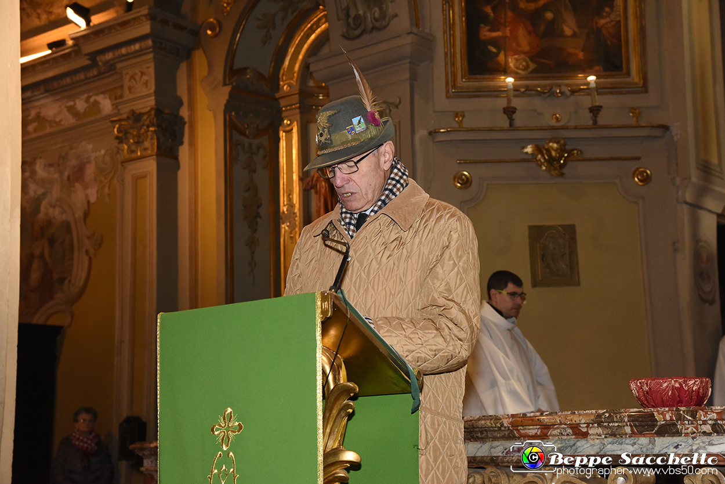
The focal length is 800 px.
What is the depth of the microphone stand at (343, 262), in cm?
197.9
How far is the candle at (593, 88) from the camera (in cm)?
573.4
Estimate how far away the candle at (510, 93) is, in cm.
577.7
